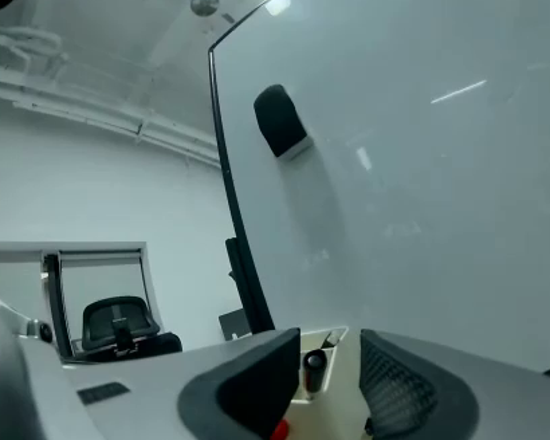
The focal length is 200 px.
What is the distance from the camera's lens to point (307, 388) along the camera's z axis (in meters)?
0.13

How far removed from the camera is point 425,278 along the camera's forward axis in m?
0.16

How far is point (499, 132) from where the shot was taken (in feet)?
0.40

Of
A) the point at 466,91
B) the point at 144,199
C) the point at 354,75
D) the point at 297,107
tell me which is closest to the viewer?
the point at 466,91

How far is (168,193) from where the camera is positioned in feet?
7.15

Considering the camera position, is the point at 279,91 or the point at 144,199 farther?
the point at 144,199

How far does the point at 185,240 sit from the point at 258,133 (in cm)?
201.6

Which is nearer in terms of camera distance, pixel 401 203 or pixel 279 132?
pixel 401 203

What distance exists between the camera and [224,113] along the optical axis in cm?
39.6

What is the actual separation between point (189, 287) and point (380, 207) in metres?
2.05

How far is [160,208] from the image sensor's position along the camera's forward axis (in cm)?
204.5

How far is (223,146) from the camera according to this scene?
0.38 metres

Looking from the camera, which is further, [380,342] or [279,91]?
[279,91]

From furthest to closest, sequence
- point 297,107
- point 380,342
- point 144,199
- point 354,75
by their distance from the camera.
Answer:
1. point 144,199
2. point 297,107
3. point 354,75
4. point 380,342

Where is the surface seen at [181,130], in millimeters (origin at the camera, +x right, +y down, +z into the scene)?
(-1026, -945, 2106)

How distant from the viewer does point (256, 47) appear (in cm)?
37.2

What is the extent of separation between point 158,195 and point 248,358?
7.808ft

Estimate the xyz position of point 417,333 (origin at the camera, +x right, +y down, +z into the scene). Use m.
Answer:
(0.146, 0.123, 0.161)

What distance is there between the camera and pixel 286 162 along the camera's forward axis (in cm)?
28.5

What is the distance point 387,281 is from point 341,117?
21.1cm

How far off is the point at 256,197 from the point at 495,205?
0.31m

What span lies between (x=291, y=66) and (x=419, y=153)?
0.856 feet

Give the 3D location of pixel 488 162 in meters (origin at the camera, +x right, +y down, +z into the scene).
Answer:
(0.211, -0.064, 0.130)
